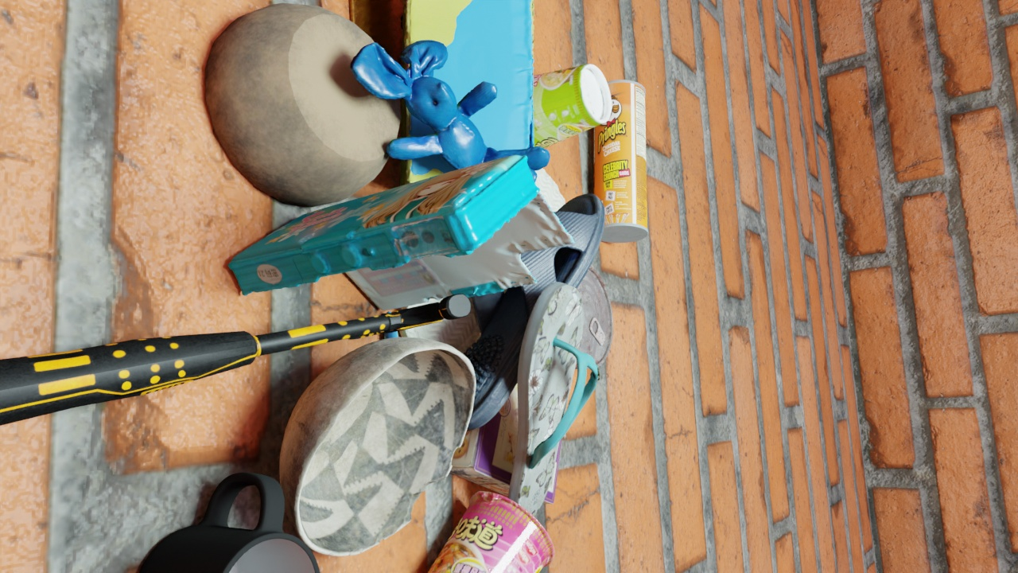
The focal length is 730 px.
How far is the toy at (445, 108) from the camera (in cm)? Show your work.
Edge pixels: (355, 57), (547, 163)
True size parallel to the image plane ~ 18.3 cm
Size in the image = sqrt((547 - 355)**2 + (163 - 57)**2) = 219 px
Distance from the camera = focal length * true size / size in the image = 730 * 18.3 / 219 = 61.0 cm
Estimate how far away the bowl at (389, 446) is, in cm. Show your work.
Edge pixels: (452, 347), (296, 535)
True size parallel to the image plane ~ 18.9 cm
Size in the image = sqrt((452 - 296)**2 + (535 - 347)**2) = 244 px
Distance from the camera = focal length * true size / size in the image = 730 * 18.9 / 244 = 56.5 cm
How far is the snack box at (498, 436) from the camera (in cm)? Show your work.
Edge pixels: (514, 387), (551, 503)
True size parallel to the image plane ~ 12.9 cm
Size in the image = sqrt((551 - 514)**2 + (503 - 387)**2) = 122 px
Distance from the camera = focal length * true size / size in the image = 730 * 12.9 / 122 = 77.2 cm
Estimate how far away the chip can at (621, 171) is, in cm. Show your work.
Edge pixels: (619, 80), (622, 242)
True size parallel to the image plane ~ 22.7 cm
Size in the image = sqrt((622 - 619)**2 + (242 - 80)**2) = 162 px
Distance from the camera = focal length * true size / size in the image = 730 * 22.7 / 162 = 102.3 cm
